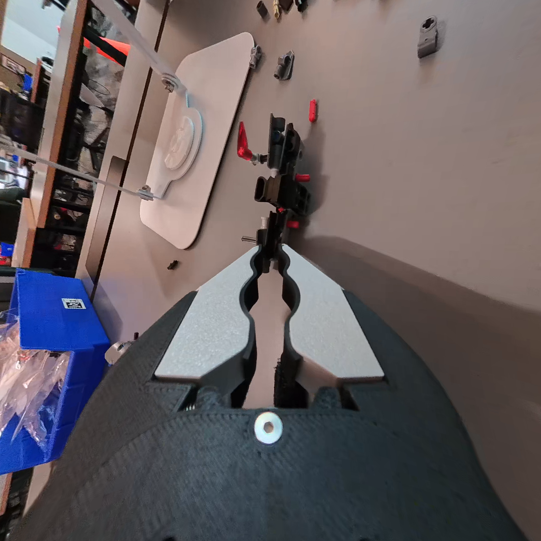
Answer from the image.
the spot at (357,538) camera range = 4cm.
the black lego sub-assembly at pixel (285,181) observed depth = 14cm.
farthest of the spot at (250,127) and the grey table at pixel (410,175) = The spot at (250,127).
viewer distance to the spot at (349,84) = 15cm.
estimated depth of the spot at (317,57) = 17cm.
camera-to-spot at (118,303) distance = 37cm.
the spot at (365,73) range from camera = 15cm.
